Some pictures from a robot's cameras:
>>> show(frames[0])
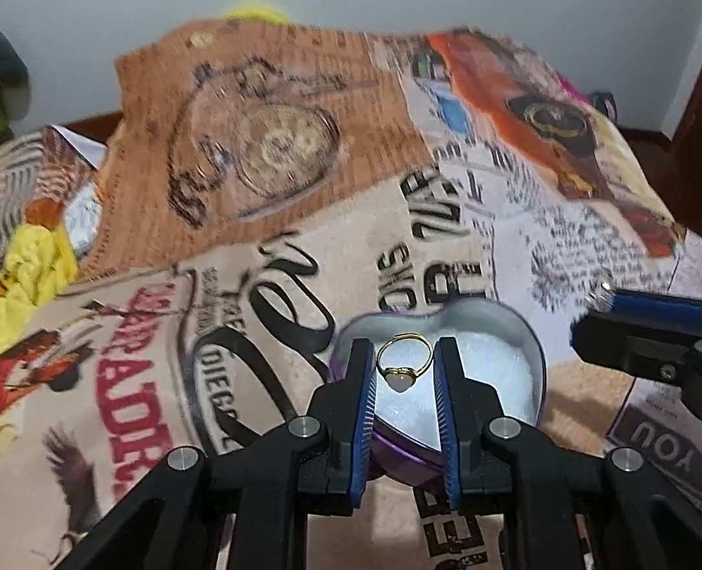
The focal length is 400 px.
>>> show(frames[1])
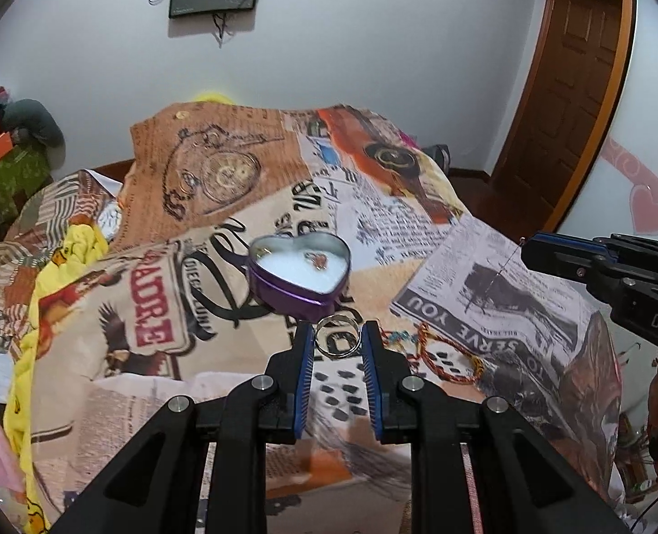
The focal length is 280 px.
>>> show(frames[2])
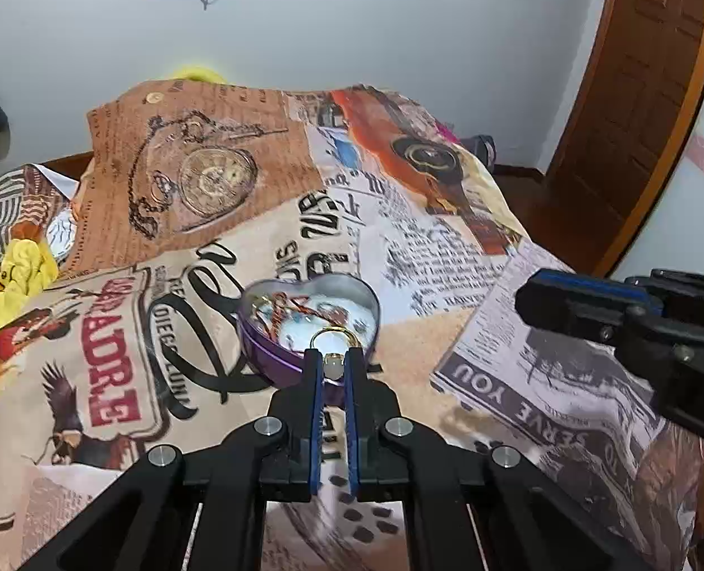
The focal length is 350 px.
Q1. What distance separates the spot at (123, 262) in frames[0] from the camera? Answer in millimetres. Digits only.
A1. 394

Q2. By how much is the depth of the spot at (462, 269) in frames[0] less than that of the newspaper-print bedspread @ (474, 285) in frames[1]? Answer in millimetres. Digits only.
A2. 49

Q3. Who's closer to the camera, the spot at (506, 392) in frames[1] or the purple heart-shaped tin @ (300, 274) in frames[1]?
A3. spot at (506, 392) in frames[1]

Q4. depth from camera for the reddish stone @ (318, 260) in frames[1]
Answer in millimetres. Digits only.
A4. 270

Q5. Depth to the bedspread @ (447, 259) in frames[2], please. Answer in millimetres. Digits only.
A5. 341

